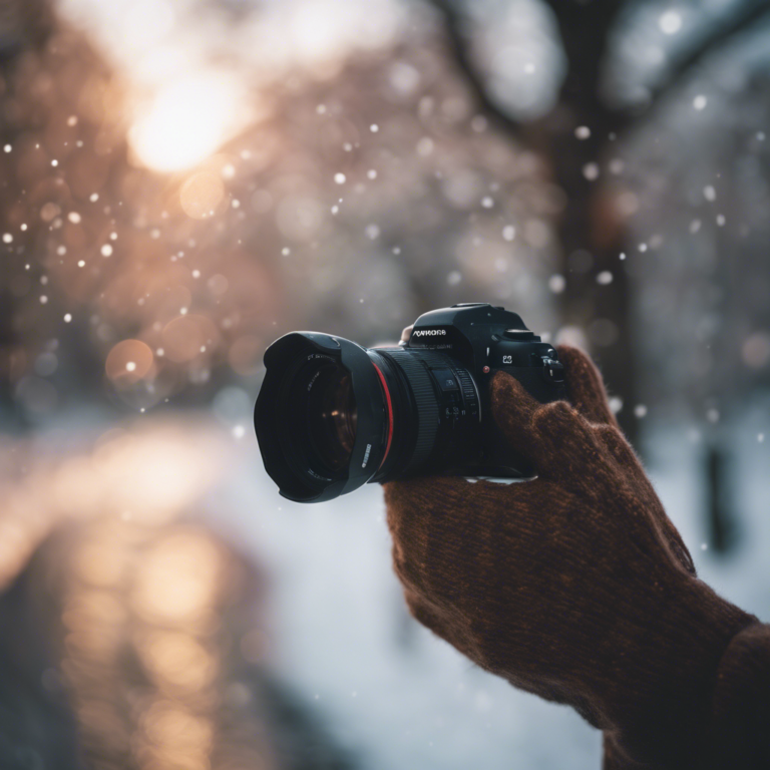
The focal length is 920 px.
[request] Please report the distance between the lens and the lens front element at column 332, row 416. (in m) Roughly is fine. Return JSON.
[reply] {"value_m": 0.58}
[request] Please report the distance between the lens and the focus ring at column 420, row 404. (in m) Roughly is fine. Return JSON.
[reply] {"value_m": 0.55}
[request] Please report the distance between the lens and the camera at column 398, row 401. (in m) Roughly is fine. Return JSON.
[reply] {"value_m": 0.55}
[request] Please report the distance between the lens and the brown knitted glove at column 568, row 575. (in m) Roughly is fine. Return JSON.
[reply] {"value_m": 0.50}
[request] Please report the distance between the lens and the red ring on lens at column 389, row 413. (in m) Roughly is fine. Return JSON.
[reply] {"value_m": 0.54}
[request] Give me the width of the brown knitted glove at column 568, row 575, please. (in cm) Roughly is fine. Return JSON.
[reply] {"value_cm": 13}
